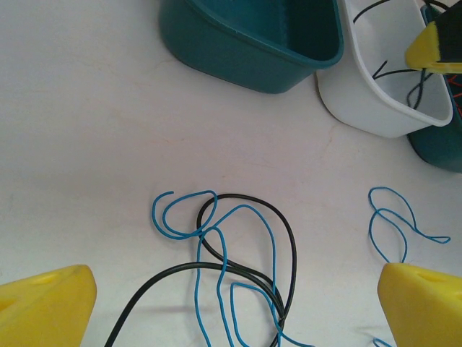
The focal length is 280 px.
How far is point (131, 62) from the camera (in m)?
0.217
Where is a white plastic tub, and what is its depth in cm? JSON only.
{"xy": [372, 106], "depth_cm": 27.5}
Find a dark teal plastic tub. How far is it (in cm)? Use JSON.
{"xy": [260, 45], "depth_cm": 20.1}
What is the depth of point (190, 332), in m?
0.174
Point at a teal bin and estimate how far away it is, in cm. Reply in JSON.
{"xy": [437, 144], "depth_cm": 34.6}
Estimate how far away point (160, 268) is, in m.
0.178
